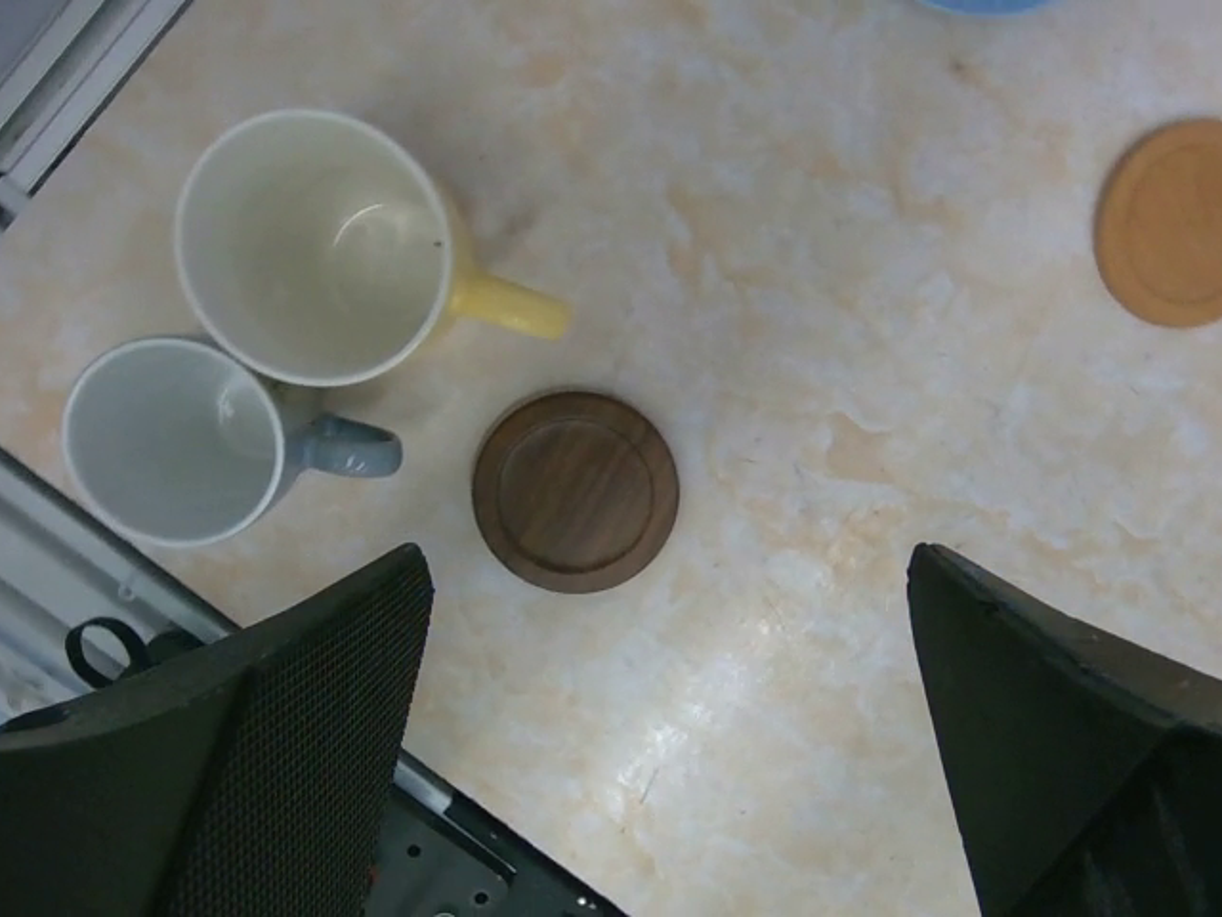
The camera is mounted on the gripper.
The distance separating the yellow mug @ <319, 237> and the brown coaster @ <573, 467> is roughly six inches.
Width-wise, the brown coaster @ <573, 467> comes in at three inches.
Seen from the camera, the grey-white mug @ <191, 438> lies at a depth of twelve inches.
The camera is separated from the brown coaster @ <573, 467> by fourteen inches.
